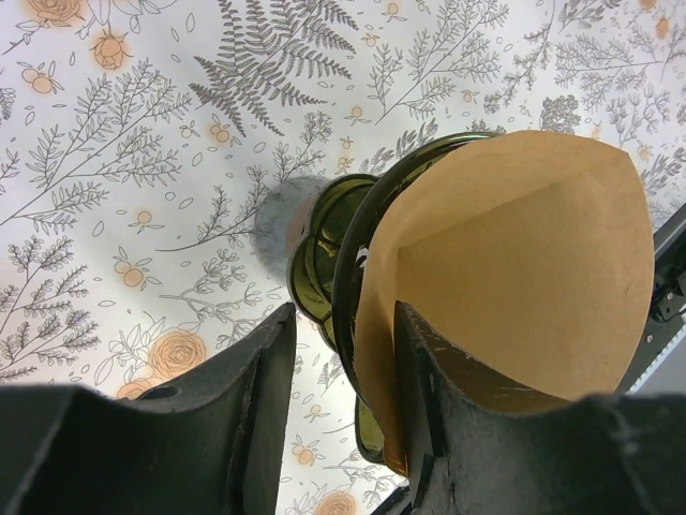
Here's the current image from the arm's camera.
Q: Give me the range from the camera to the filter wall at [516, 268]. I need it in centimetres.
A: 16.4
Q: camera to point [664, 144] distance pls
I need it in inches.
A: 18.5
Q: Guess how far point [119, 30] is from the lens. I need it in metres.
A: 0.268
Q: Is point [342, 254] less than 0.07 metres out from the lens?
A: Nope.
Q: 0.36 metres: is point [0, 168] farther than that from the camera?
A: Nope.
